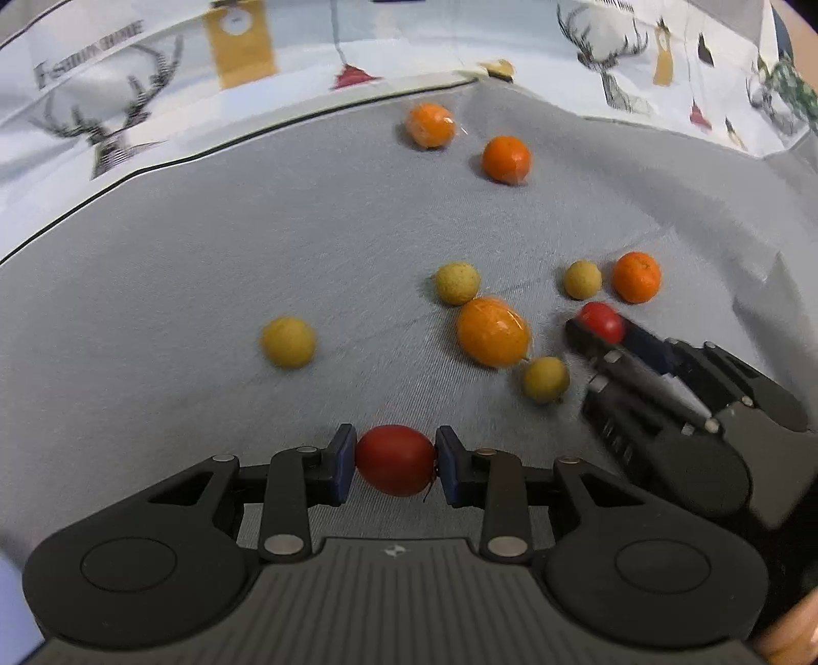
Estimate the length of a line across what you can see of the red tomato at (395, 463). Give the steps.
True span: about 2.7 cm
Edge pixels: (395, 424), (395, 496)
Span in pixels = 496 - 424 = 72 px
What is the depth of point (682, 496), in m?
0.09
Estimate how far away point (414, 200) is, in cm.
25.4
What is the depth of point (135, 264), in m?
0.21
